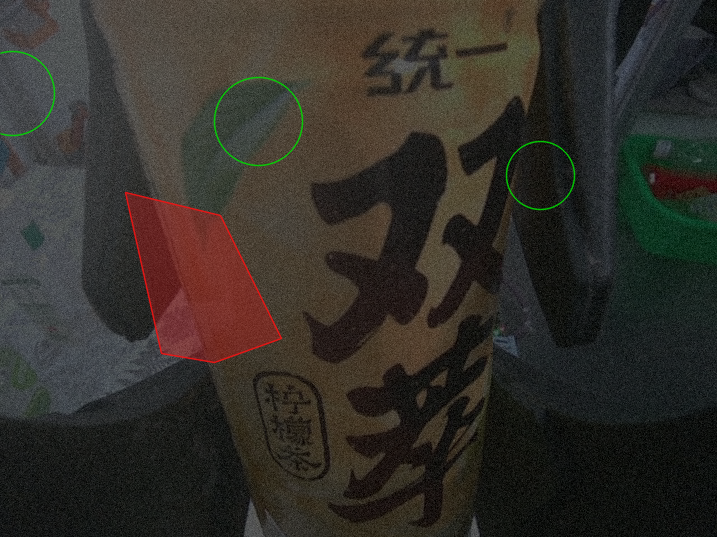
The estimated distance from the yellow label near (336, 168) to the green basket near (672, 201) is 875 millimetres.
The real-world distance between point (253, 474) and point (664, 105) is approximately 902 millimetres.
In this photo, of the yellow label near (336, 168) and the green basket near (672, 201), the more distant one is the green basket.
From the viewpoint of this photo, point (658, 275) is 679 millimetres away.
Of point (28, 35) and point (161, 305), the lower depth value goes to point (161, 305).
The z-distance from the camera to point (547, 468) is 64 millimetres.
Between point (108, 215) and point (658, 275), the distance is 800 millimetres.
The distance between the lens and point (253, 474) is 86 millimetres.
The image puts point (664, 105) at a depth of 732 millimetres.
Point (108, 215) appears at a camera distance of 64 millimetres.
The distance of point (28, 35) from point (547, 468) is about 941 millimetres.
